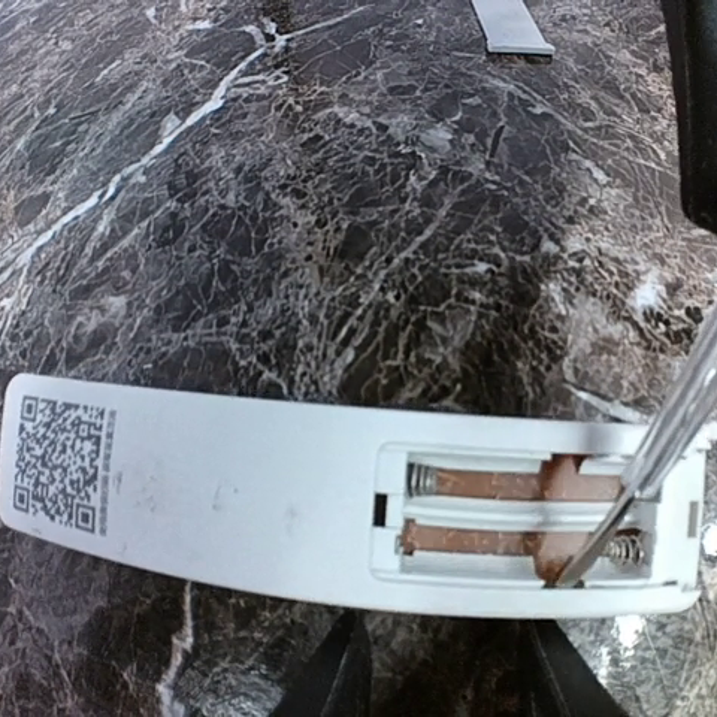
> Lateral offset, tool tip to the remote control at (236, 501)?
37 mm to the left
